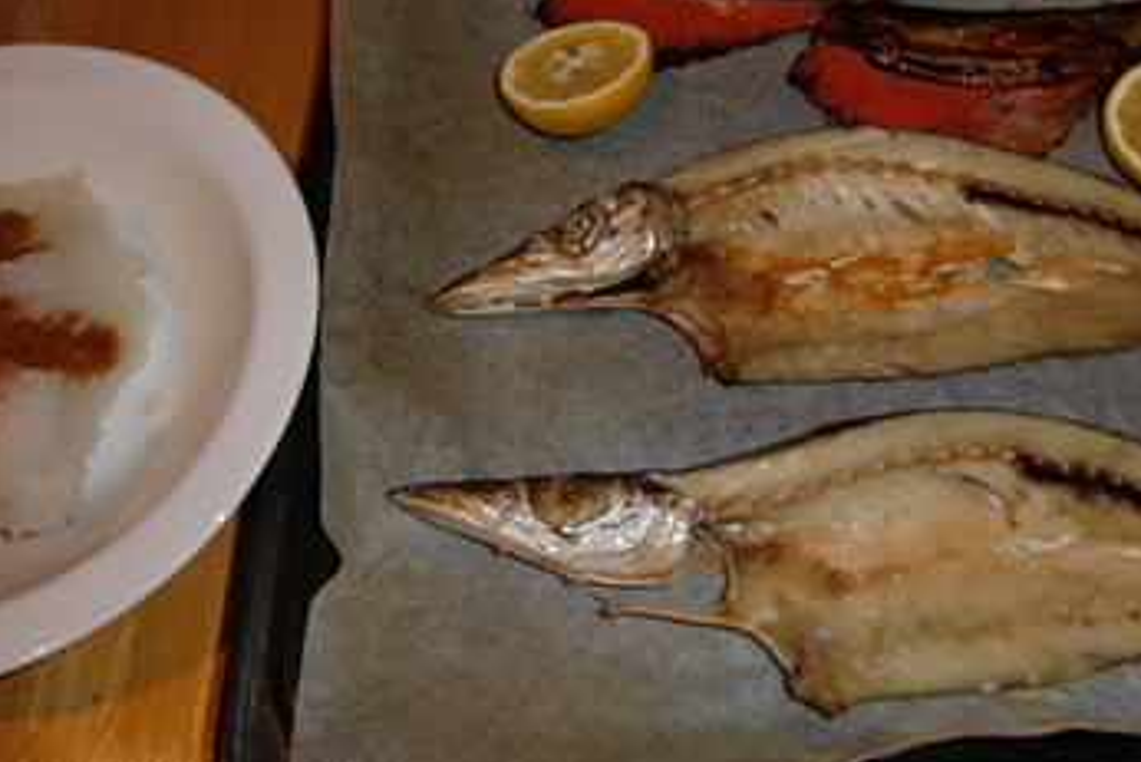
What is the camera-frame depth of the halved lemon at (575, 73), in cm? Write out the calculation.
Edges: (496, 77), (651, 77)
Real size across the line of sight: about 5.6 cm
Apparent size = 651 - 496 = 155 px
Focal length: about 1030 px
Depth = focal length * real size / apparent size = 1030 * 5.6 / 155 = 37.2 cm
